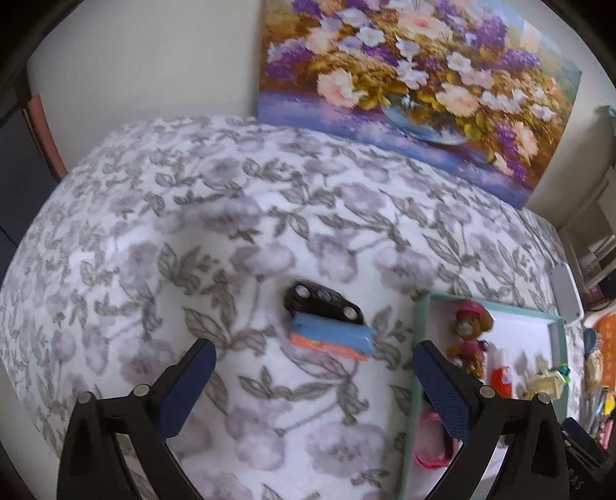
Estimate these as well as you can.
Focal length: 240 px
### how much farther is the spot at pixel (430, 256) compared to the point at (323, 303)
(Unit: cm) A rough figure will do. Digits only.
7

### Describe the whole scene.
A table covered in a grey and white floral pattern stands against a pale wall, with a colourful painting of flowers at the back. Near the middle are a dark object and a blue and orange item, and at the right is a white tray with a green rim holding a small doll-like figure, a red and white item and a pink loop. Two dark gripper fingers with blue-grey pads reach in from the bottom.

### Say the depth of the spot at pixel (470, 152). (Unit: cm) A rough figure will do. Digits only.
32

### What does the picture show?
A gripper reaches over a floral-patterned tabletop with a small dark object, a blue and orange item, and a green-edged white tray of assorted things.

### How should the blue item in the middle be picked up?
Close the fingers gently on its sides, taking care not to knock the dark object right behind it.

